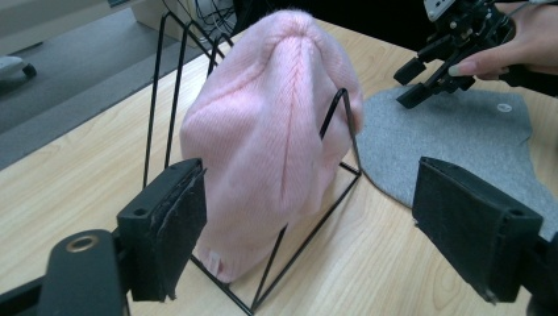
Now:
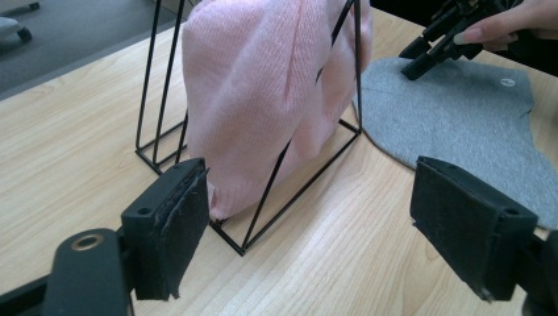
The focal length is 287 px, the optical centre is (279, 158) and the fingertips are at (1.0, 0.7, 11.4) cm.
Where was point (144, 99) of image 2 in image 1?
[148, 153]
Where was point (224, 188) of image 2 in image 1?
[230, 258]
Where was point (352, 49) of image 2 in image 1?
[344, 121]
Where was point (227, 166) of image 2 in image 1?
[231, 242]
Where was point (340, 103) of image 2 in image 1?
[337, 157]
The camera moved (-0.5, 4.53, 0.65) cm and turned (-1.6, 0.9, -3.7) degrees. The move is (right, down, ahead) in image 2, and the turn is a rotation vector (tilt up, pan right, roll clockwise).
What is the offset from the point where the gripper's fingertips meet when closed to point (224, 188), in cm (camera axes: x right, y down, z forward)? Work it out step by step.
In image 1: (230, 258)
Lens distortion: small
Without the rotation = (230, 258) rotated by (1.6, -0.9, 3.7) degrees = (220, 246)
Parallax in y = 246 - 188 = 58 px
Pixels from centre = 246 - 158 = 88 px
Depth = (focal length * move down - pixels from centre * move ahead) / parallax = (287 * 4.53 - 88 * 0.65) / 58 = (1300.11 - 57.2) / 58 = 1242.91 / 58 = 21.4 cm
Right of the camera = (x - centre x) * depth / focal length = (224 - 279) * 21.4 / 287 = -4.1 cm
Down from the camera = (y - centre y) * depth / focal length = (188 - 158) * 21.4 / 287 = 2.2 cm
Offset = (right, down, depth) - fingertips = (-4.1, 2.2, 21.4) - (1.0, 0.7, 11.4) = (-5.1, 1.5, 10.0) cm
Between the fingers? no
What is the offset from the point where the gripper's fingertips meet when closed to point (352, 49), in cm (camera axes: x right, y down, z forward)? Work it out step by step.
In image 1: (344, 121)
Lens distortion: small
Without the rotation = (344, 121) rotated by (1.6, -0.9, 3.7) degrees = (342, 117)
Parallax in y = 117 - 49 = 68 px
Pixels from centre = 117 - 158 = -41 px
Depth = (focal length * move down - pixels from centre * move ahead) / parallax = (287 * 4.53 - (-41) * 0.65) / 68 = (1300.11 - (-26.65)) / 68 = 1326.76 / 68 = 19.5 cm
Right of the camera = (x - centre x) * depth / focal length = (352 - 279) * 19.5 / 287 = 5.0 cm
Down from the camera = (y - centre y) * depth / focal length = (49 - 158) * 19.5 / 287 = -7.4 cm
Offset = (right, down, depth) - fingertips = (5.0, -7.4, 19.5) - (1.0, 0.7, 11.4) = (4.0, -8.1, 8.1) cm
Between the fingers? no
